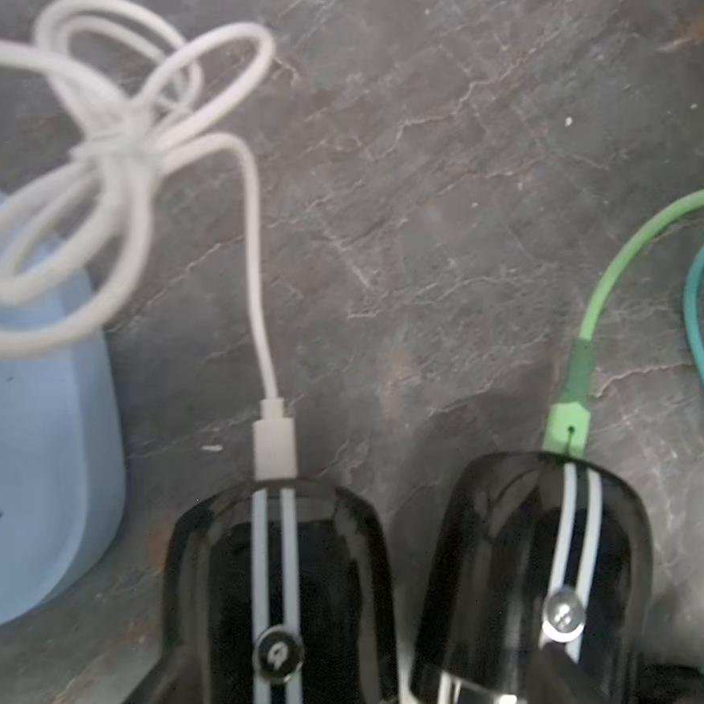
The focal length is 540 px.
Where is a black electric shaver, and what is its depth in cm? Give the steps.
Position in the image: (545, 552)
Edges: (428, 587), (641, 631)
Apparent size = √((641 - 428)² + (631 - 587)²) = 217 px
Physical size ≈ 5.2 cm
Distance from the camera = focal length × physical size / apparent size = 540 × 5.2 / 217 = 12.9 cm
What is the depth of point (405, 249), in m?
0.166
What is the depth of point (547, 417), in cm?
14.9
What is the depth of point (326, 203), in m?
0.165
